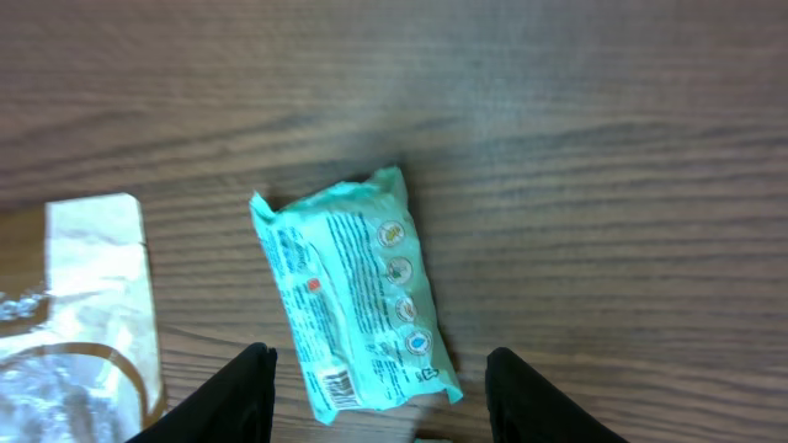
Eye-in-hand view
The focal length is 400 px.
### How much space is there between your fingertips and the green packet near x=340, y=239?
about 92 mm

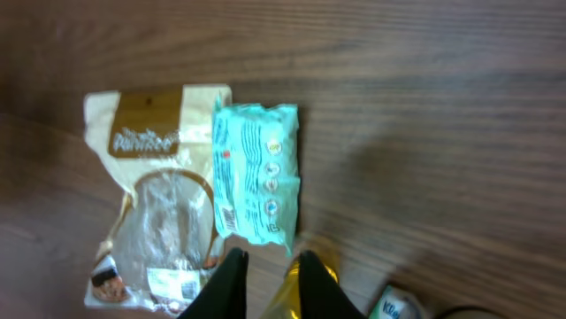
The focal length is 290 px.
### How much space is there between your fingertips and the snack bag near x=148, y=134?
about 201 mm

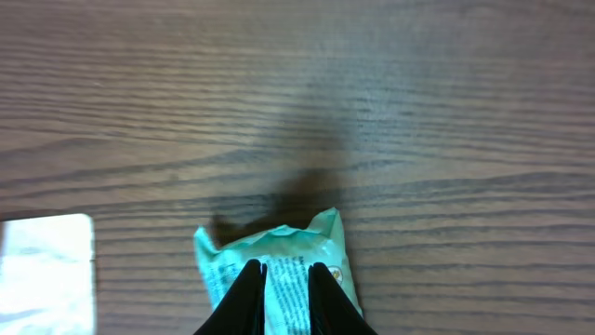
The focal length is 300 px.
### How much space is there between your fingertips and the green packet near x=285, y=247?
about 35 mm

